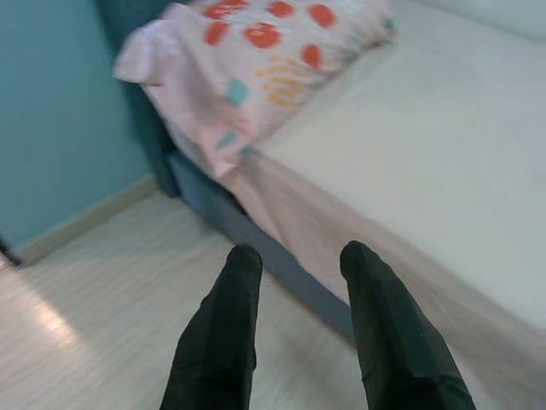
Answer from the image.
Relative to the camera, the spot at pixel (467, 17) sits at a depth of 100 centimeters.
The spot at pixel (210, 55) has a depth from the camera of 65 centimeters.
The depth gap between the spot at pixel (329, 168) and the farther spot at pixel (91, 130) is 27 centimeters.
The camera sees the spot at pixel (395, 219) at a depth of 53 centimeters.
